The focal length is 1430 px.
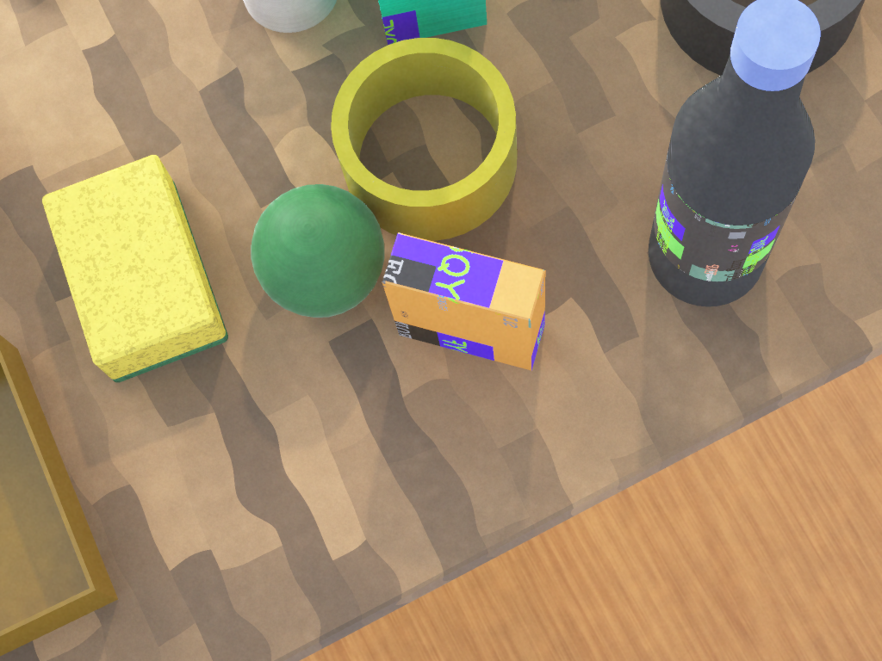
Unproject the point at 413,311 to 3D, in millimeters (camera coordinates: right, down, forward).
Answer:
(-13, -9, 685)

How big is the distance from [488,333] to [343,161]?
116 mm

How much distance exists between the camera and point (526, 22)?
0.784 metres

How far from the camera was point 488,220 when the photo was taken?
0.751 metres

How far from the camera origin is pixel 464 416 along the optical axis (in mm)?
721

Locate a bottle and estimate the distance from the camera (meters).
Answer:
(736, 160), 0.578 meters

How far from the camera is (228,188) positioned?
766 mm

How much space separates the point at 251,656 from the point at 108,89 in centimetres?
31.9

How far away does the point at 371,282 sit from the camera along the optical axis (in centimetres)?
70.7

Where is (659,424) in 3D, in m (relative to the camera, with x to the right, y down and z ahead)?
(0.109, 0.047, 0.714)

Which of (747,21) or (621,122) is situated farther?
(621,122)

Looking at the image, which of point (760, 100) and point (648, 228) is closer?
point (760, 100)

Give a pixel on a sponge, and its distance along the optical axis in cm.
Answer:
(133, 269), 71.6 cm

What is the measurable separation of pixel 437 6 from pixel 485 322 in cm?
19.0

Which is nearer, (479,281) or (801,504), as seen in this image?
(479,281)

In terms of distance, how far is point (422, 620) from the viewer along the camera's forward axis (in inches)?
63.26

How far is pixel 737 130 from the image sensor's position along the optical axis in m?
0.566

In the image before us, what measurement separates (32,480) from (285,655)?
0.516 feet

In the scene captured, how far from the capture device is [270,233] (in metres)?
0.692
